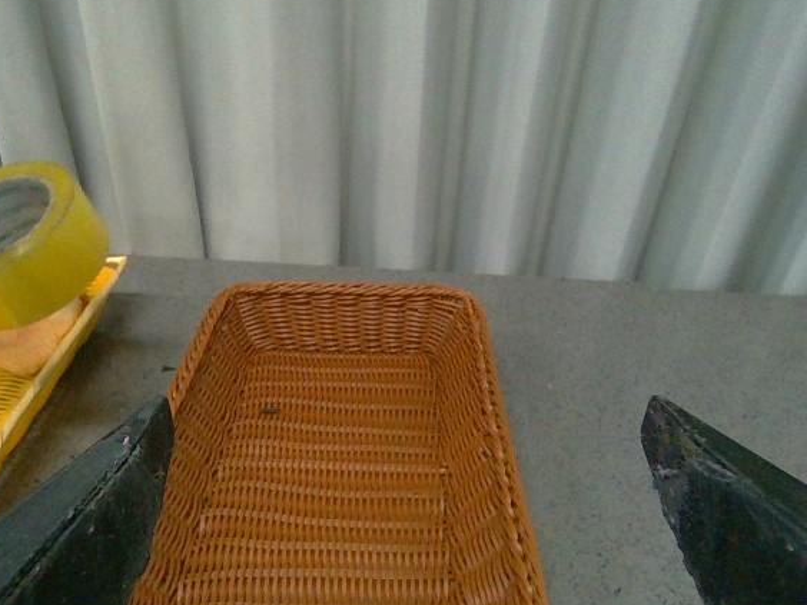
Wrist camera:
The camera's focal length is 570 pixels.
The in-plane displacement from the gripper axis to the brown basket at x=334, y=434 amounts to 2.1 centimeters left and 25.8 centimeters down.
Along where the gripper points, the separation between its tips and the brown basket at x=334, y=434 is 25.3 centimeters.
